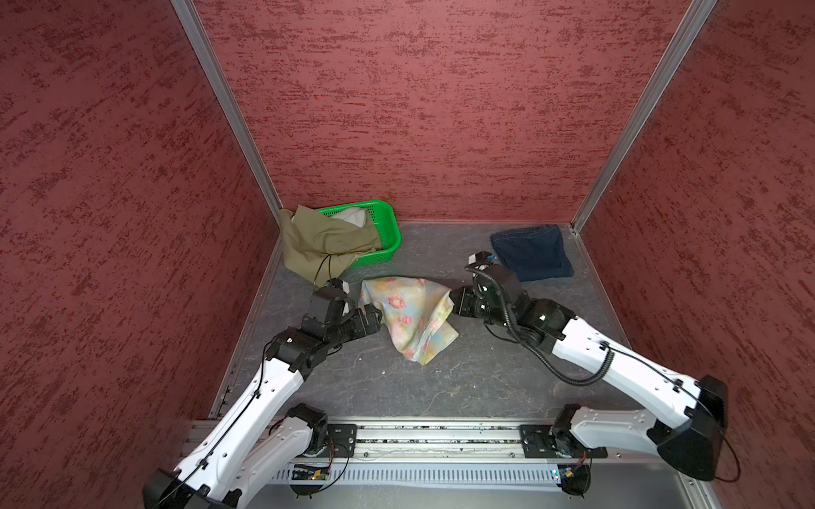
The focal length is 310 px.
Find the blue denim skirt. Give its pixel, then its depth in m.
(526, 253), 1.125 m
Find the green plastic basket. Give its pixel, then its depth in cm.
(385, 219), 118.6 cm
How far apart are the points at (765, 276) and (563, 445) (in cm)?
52.2
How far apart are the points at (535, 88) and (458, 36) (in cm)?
26.3
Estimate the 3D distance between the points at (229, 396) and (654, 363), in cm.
97.3
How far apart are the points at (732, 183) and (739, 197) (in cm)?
3.6
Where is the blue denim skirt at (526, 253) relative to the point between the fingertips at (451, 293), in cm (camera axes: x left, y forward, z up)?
-31.7, 37.1, 9.7
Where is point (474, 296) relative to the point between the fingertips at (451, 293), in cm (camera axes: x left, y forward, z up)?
-3.8, -10.2, 0.8
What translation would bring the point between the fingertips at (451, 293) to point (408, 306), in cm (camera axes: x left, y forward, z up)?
11.1, 14.2, -5.8
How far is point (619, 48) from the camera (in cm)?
79.6
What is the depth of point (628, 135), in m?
0.964
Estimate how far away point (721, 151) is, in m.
0.688
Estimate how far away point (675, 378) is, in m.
0.432
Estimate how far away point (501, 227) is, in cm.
123.4
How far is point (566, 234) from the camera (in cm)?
122.2
